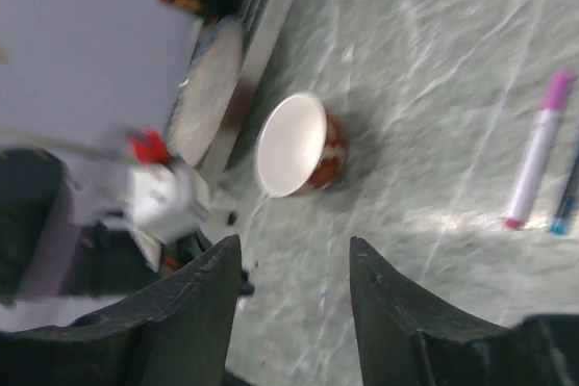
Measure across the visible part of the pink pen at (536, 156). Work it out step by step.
Physical size ≈ 12.4 cm
Edge pixels: (513, 228), (565, 71)
Size in the image = sqrt((565 - 513)^2 + (228 - 71)^2) = 165 px
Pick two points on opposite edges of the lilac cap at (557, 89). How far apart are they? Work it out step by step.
Physical size ≈ 3.3 cm
Edge pixels: (551, 110), (565, 69)
Size in the image = sqrt((565 - 551)^2 + (110 - 69)^2) = 43 px
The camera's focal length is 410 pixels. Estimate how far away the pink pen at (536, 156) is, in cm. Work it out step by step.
Depth = focal length * physical size / size in the image = 410 * 12.4 / 165 = 30.8 cm
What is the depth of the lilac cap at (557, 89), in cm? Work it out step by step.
Depth = focal length * physical size / size in the image = 410 * 3.3 / 43 = 31.5 cm
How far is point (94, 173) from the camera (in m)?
0.794
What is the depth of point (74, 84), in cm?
77.5
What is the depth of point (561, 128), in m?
0.300
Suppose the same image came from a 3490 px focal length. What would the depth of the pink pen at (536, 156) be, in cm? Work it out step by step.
Depth = focal length * physical size / size in the image = 3490 * 12.4 / 165 = 262.3 cm
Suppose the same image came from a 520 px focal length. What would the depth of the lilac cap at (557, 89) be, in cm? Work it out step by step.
Depth = focal length * physical size / size in the image = 520 * 3.3 / 43 = 39.9 cm
